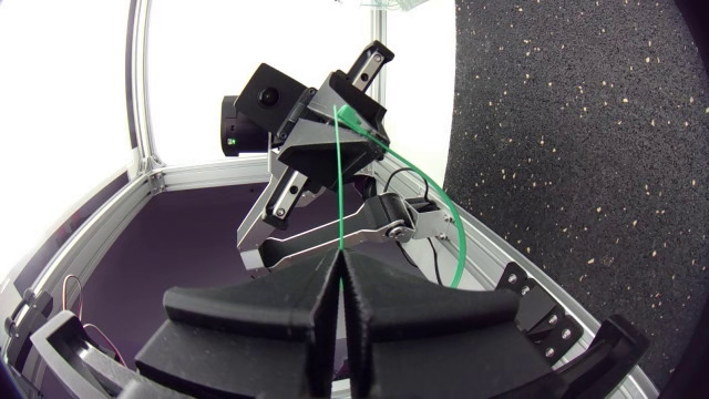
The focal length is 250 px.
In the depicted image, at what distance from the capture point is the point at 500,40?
273 mm

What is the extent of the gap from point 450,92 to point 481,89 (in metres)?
0.101

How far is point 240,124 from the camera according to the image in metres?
0.227

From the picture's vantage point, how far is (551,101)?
0.218 meters

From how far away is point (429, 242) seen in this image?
56.8cm

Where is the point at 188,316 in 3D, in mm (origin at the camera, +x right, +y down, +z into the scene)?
(-28, 24, 35)

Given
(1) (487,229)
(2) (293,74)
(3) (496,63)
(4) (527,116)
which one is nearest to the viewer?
(4) (527,116)

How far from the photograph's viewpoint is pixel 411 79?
0.569 m

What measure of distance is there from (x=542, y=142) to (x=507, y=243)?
158 millimetres

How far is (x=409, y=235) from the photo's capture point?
1.427 feet

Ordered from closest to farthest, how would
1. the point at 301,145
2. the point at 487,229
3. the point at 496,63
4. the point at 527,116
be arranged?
1. the point at 301,145
2. the point at 527,116
3. the point at 496,63
4. the point at 487,229

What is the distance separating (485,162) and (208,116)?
2.386ft

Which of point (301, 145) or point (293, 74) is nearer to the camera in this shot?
point (301, 145)

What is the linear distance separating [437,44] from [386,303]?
0.542 meters

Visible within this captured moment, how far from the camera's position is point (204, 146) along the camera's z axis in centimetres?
69.2

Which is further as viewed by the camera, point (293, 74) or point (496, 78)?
point (293, 74)

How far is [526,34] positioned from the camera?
22.4 centimetres

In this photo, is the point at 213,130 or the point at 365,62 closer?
the point at 365,62

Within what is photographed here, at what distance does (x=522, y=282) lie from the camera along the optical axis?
254 mm

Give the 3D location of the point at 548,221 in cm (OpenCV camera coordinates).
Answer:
(26.2, 4.4, 24.2)

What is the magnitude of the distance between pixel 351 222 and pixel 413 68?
0.400 metres

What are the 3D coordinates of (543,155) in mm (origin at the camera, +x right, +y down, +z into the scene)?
(254, -40, 246)

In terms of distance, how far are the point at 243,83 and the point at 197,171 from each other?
29.6 cm
